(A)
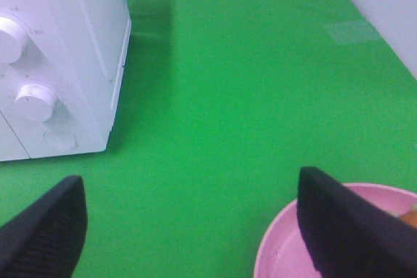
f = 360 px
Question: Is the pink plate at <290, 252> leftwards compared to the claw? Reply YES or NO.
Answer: NO.

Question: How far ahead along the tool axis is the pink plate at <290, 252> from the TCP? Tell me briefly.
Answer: The approach-axis offset between the TCP and the pink plate at <290, 252> is 0.152 metres.

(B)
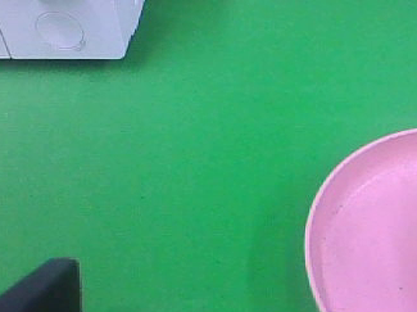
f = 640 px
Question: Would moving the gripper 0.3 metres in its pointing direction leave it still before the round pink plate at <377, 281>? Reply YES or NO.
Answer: NO.

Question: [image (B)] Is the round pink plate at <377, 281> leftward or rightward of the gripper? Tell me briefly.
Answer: The lateral correction needed for the round pink plate at <377, 281> is to the right.

